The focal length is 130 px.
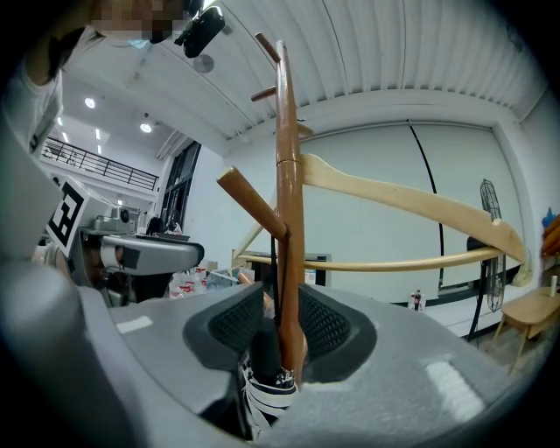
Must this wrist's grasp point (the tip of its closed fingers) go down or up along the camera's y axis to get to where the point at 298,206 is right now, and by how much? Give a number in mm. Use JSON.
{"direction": "up", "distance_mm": 67}

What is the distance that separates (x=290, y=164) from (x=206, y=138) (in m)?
2.41

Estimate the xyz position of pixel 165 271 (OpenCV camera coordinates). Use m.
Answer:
(-0.112, 0.051, 0.102)

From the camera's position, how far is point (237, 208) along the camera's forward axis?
1.83m

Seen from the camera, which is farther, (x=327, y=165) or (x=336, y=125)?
(x=336, y=125)

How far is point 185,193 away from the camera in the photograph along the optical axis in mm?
3347

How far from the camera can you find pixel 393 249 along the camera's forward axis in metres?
1.03

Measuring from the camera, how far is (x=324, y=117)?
1360 mm

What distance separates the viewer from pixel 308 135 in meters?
0.24

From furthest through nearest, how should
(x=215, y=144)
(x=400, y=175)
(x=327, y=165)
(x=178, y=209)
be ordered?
(x=178, y=209), (x=215, y=144), (x=400, y=175), (x=327, y=165)

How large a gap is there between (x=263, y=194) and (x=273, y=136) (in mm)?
907

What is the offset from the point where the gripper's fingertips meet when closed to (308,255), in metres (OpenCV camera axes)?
(0.163, 0.145, 0.591)

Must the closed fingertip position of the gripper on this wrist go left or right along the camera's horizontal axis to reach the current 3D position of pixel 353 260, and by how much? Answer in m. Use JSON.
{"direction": "right", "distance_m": 0.756}

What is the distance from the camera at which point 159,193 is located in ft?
14.31

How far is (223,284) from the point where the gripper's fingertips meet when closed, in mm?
1126

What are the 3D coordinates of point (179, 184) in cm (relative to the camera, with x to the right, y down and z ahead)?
(-335.8, -119.4, 376.6)

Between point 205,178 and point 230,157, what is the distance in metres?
0.77

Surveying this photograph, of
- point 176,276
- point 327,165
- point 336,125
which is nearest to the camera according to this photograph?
point 327,165

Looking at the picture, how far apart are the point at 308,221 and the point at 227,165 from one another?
1.71 m

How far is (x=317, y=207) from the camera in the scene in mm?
1477

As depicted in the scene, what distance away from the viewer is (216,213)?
204.7 centimetres

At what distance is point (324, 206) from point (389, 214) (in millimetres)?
696

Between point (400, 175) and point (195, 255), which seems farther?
point (400, 175)

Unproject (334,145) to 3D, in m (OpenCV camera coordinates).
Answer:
(0.695, -0.936, 1.479)

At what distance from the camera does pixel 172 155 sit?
14.927 ft

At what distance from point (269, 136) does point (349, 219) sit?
1.60m

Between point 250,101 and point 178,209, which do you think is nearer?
point 250,101
